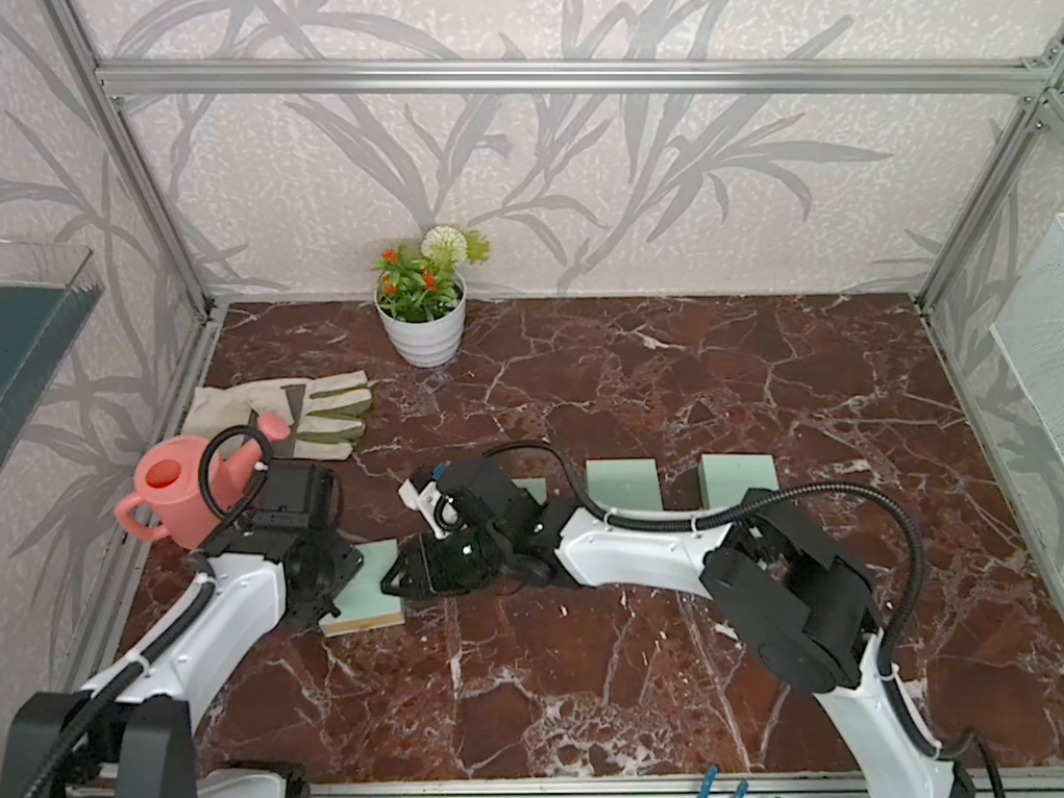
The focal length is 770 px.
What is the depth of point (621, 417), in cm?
109.3
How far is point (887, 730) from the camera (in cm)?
58.9
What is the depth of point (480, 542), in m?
0.791
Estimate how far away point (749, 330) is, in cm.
119.9
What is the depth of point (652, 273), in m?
1.245
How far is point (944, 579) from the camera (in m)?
0.934
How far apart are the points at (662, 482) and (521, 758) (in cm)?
38.0
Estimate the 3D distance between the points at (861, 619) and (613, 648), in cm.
37.6
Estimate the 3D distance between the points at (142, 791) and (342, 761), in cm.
43.3
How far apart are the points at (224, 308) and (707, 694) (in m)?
0.917
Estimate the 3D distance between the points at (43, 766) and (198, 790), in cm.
9.0
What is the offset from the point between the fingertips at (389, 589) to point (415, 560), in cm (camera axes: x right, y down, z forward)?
4.1, -5.0, -7.2
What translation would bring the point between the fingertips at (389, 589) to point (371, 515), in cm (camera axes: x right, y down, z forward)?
-4.5, -6.2, 11.6
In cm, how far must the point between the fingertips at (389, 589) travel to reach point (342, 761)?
17.9
